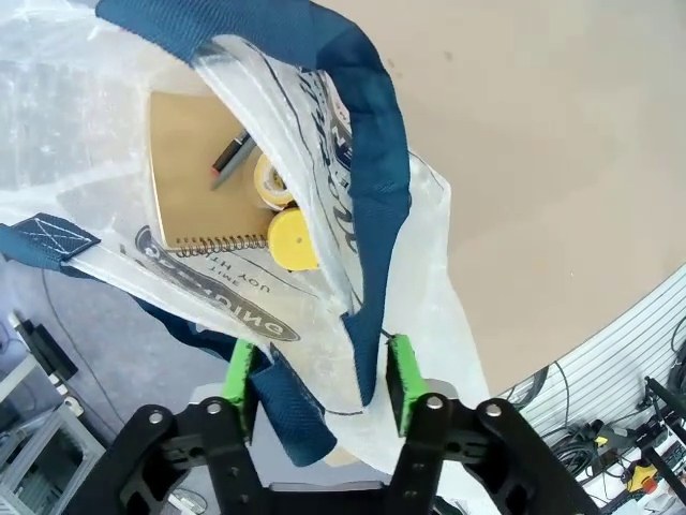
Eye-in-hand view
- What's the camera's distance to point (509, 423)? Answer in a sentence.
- Seen from the camera, point (509, 423) lies at a depth of 0.09 meters.
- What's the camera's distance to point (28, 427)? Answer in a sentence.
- Seen from the camera, point (28, 427) lies at a depth of 1.44 meters.
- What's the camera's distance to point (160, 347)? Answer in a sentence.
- Seen from the camera, point (160, 347) lies at a depth of 1.47 meters.
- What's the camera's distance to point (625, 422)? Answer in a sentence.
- Seen from the camera, point (625, 422) lies at a depth of 0.74 meters.
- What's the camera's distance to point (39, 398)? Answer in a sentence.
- Seen from the camera, point (39, 398) lies at a depth of 1.52 meters.
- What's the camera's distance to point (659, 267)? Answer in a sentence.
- Seen from the camera, point (659, 267) lies at a depth of 0.43 meters.
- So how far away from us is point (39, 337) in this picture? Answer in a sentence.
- The scene depth at point (39, 337) is 1.38 meters.
